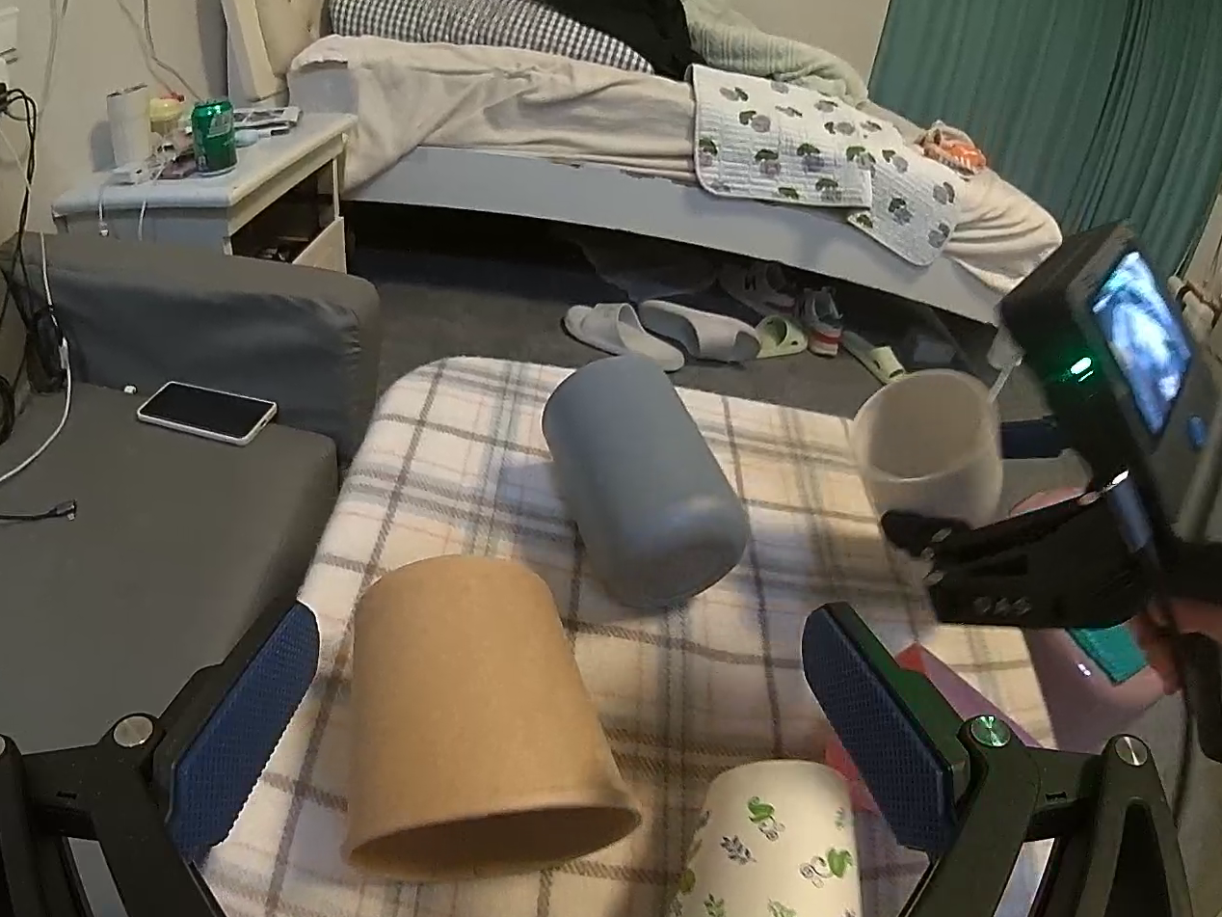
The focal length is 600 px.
[request] Measure the width of the grey cup at (639, 482) from the image. Answer in centimetres. Leave out the unit.
[reply] 7
[request] how far away is the plaid cloth at (485, 434) from the brown paper cup at (475, 704)
Answer in centimetres. Leave out the unit.
[reply] 21
[request] between the grey cup at (639, 482) and the leaf-print cup at (764, 877) which is further from camera
[reply] grey cup
